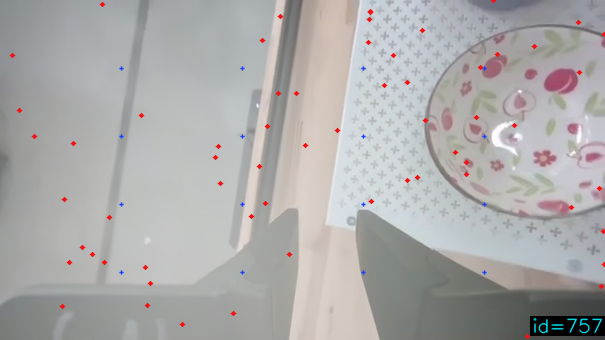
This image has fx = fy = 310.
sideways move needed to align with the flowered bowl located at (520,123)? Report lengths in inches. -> 5.8 to the right
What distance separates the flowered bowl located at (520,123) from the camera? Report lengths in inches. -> 8.8
